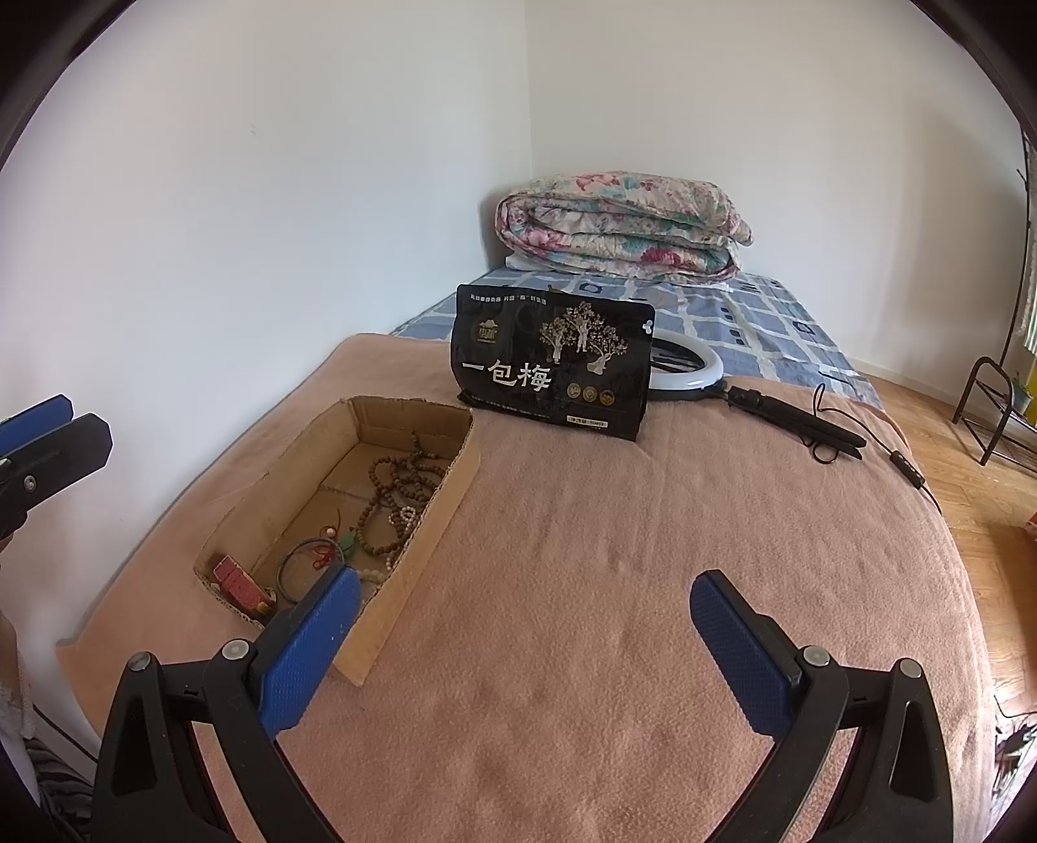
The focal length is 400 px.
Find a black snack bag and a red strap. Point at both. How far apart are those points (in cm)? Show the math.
Black snack bag: at (551, 364), depth ~ 44.4 cm
Red strap: at (237, 581), depth ~ 23.2 cm
Offset in the image plane ~ 31.5 cm
Depth offset = 44.4 - 23.2 = 21.2 cm
Total distance = sqrt(offset in the image plane**2 + depth offset**2) = sqrt(31.5**2 + 21.2**2) = 38.0 cm
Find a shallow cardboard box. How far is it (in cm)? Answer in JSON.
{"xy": [428, 519], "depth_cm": 28.9}
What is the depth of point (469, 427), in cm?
38.5
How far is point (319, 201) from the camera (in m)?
0.51
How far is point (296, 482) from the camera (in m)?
0.36
